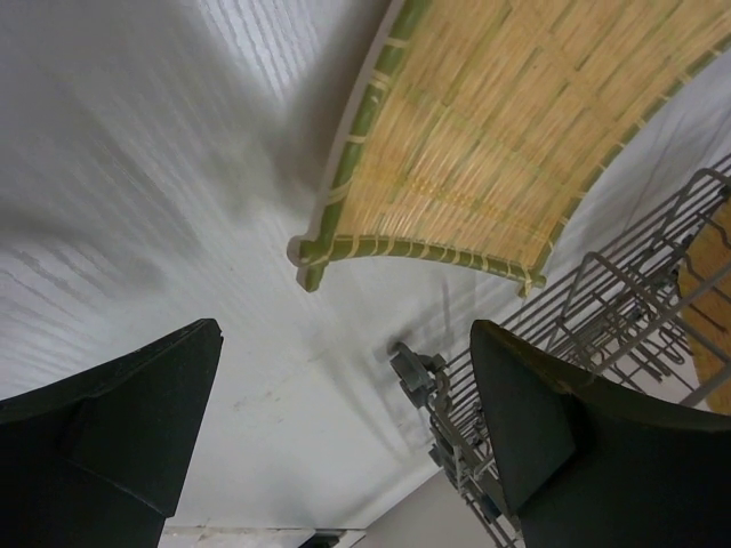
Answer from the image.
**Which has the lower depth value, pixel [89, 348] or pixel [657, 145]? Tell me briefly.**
pixel [89, 348]

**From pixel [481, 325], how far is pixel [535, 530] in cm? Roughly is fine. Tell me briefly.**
Around 6 cm.

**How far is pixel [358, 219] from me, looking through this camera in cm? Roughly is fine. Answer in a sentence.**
The camera is 16 cm from pixel [358, 219].

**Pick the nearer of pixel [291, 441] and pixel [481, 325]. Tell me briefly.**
Looks like pixel [481, 325].

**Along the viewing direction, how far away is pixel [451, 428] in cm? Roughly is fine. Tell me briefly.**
29 cm or so.

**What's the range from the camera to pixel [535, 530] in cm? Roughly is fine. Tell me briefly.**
Approximately 10 cm.

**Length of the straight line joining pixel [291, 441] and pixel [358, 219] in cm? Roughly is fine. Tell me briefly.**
Looks like 23 cm.

